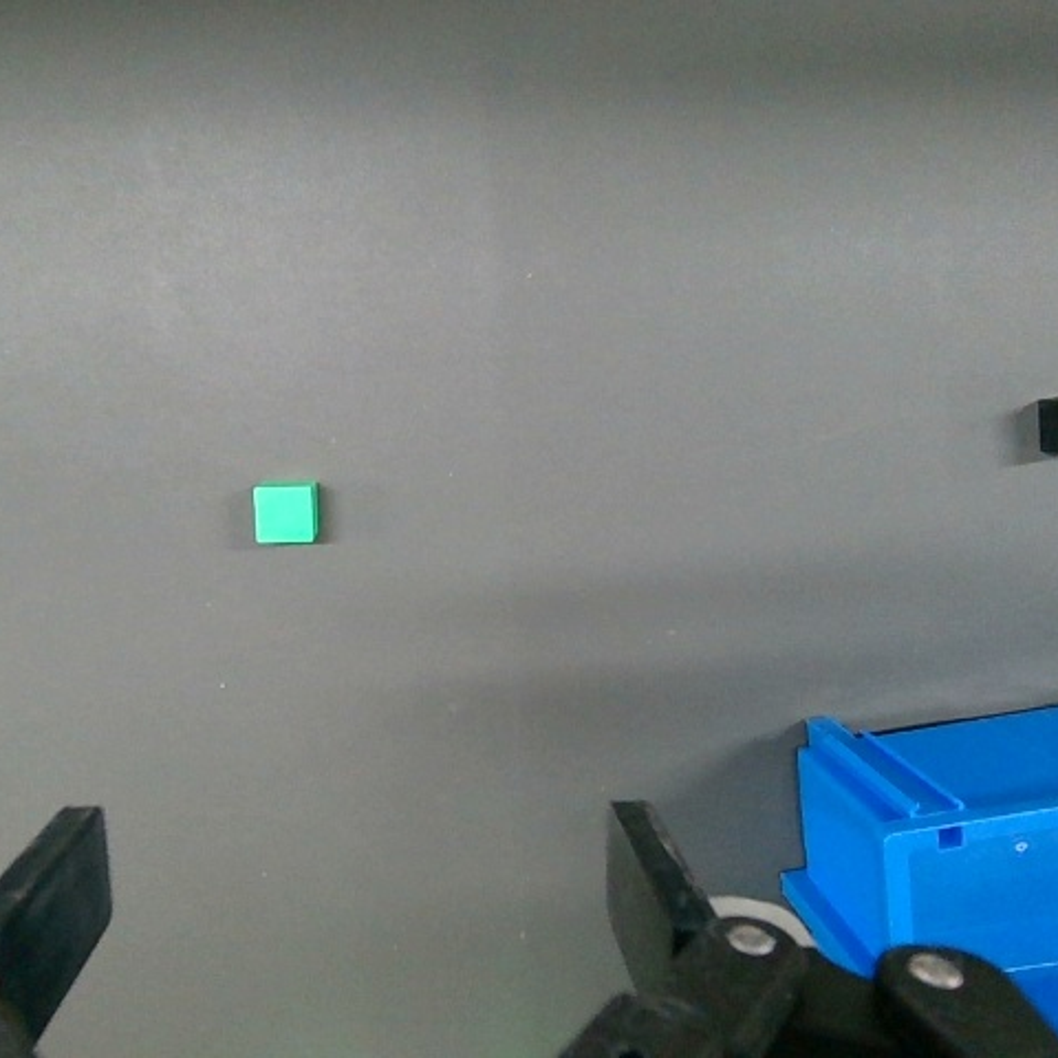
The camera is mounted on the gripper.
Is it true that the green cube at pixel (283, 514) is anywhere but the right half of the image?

yes

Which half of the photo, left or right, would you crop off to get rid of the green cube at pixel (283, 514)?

left

